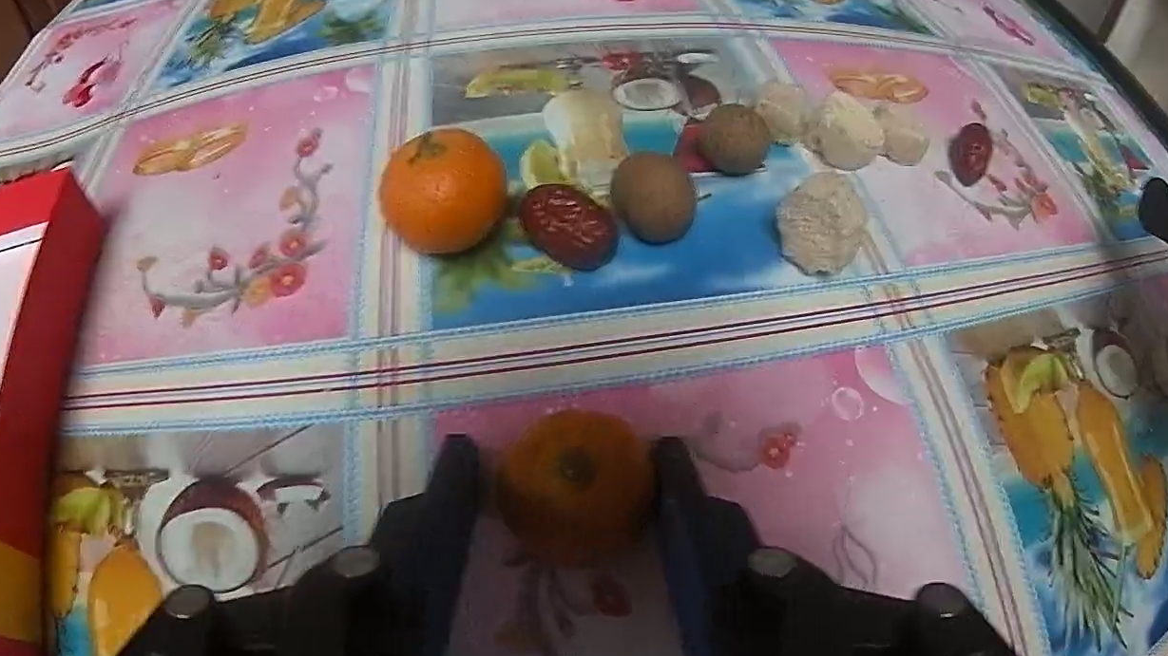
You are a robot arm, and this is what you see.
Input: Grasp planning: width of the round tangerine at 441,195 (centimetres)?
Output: 3.3 cm
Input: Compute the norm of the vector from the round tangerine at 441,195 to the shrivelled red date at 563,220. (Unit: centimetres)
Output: 3.2 cm
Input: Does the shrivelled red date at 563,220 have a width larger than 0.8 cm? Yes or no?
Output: yes
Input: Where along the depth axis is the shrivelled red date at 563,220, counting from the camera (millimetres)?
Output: 153 mm
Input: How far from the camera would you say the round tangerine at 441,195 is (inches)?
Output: 5.7 in
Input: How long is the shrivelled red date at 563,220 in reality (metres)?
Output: 0.029 m
